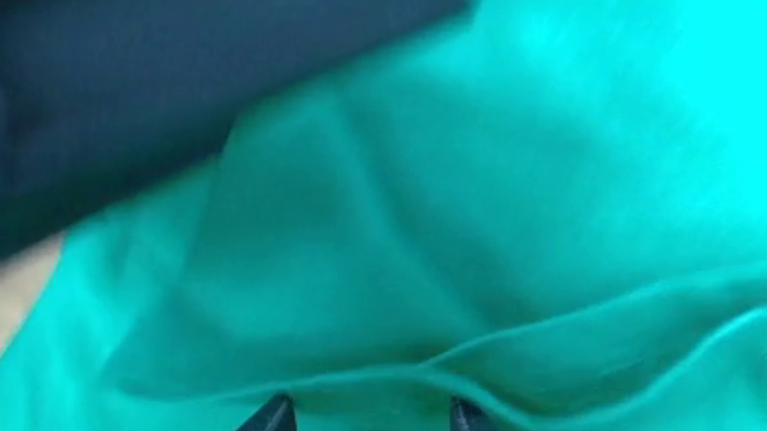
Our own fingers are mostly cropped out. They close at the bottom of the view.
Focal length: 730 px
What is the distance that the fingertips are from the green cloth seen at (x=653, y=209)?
About 3.3 inches.
